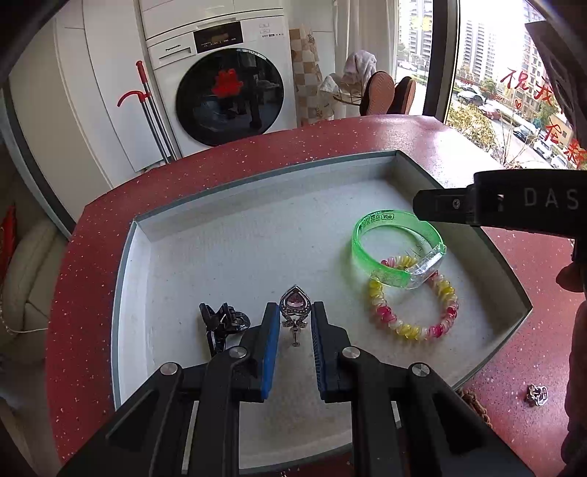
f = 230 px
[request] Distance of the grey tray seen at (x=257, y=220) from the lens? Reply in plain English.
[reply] About 20.2 cm.
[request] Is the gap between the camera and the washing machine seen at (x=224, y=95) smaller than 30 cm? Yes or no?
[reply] No
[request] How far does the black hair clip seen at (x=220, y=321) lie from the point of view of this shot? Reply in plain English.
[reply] Approximately 13.1 cm.
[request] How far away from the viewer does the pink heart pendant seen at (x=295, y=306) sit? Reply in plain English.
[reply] The camera is 12.4 cm from the pink heart pendant seen at (x=295, y=306).
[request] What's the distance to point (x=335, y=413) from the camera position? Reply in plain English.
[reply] Its depth is about 10.7 cm.
